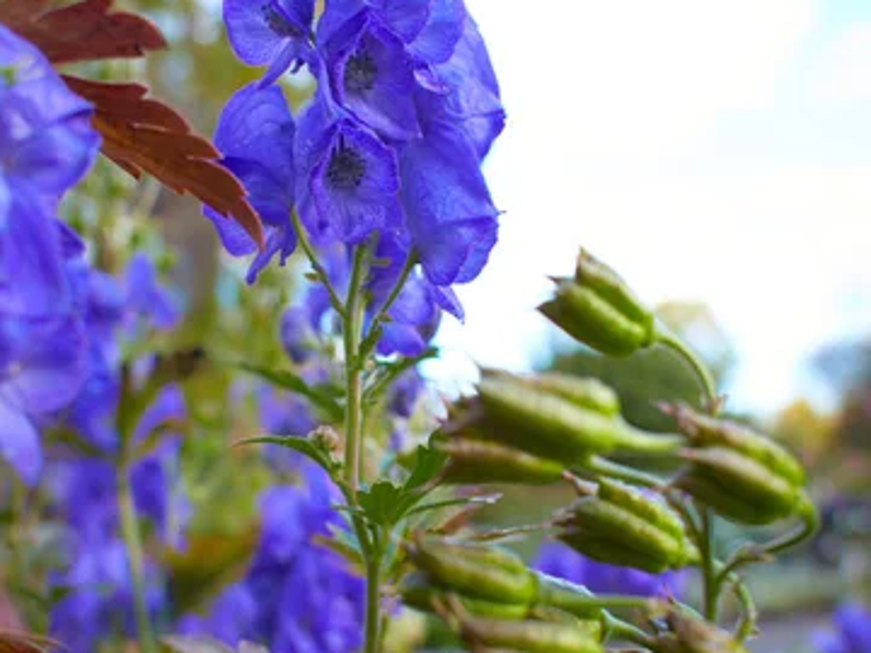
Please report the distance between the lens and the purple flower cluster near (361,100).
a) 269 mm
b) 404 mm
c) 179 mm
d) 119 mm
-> a)
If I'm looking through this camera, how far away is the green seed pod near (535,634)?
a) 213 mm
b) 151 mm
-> a)
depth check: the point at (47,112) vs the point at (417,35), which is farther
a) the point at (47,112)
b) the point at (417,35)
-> b)
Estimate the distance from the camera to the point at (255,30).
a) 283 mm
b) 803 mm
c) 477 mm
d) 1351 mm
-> a)
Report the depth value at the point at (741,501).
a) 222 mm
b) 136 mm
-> a)
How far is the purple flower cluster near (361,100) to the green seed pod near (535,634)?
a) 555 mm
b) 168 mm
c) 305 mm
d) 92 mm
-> d)
